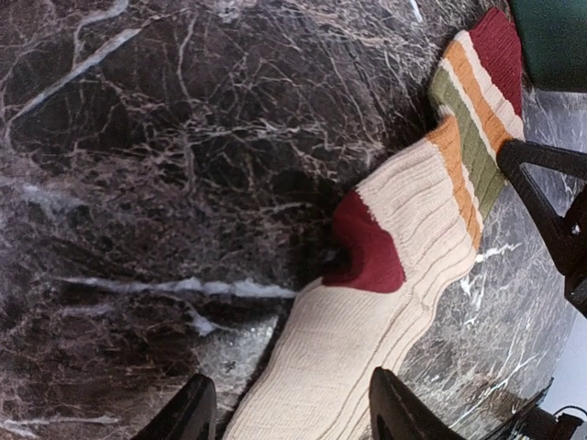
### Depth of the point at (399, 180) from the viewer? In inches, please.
4.6 in

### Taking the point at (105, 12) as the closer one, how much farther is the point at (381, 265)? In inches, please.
1.9 in

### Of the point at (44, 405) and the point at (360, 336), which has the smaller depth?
the point at (44, 405)

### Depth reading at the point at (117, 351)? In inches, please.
3.4 in

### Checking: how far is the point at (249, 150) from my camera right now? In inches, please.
3.7 in

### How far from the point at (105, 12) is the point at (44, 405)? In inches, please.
5.2 in

